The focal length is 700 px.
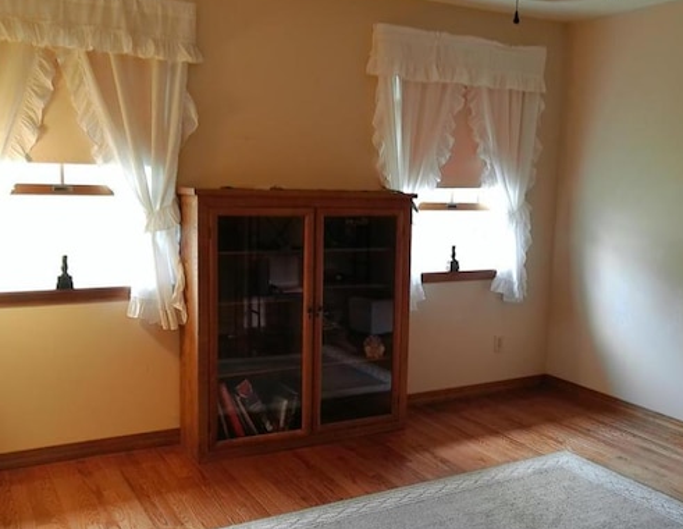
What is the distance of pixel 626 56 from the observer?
4301 mm

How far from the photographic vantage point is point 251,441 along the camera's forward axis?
3.59 metres

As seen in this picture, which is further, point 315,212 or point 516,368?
point 516,368

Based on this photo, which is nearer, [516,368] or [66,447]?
[66,447]

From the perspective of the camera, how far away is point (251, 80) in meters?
3.73

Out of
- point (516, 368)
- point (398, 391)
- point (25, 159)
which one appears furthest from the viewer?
point (516, 368)

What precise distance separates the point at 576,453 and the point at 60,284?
2.79 meters

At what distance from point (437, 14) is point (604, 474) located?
9.00 feet

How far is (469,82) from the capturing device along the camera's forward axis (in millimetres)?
4286

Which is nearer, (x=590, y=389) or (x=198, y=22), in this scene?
(x=198, y=22)

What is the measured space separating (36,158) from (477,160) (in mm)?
2582

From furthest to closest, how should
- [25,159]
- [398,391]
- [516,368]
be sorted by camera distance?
[516,368], [398,391], [25,159]

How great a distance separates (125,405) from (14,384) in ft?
1.77

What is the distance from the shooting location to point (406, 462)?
3563mm

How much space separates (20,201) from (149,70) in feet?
2.87

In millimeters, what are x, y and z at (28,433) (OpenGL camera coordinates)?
(-1517, -820, -3426)

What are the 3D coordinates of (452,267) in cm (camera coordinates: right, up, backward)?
(72, -2, -452)

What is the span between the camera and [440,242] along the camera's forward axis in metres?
4.56

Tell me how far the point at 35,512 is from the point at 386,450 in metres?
1.70

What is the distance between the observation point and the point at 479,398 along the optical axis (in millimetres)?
4663

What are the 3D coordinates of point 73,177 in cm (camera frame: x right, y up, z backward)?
(-131, 42, -346)

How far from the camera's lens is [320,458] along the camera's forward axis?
3.59m

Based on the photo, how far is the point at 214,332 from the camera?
3482mm
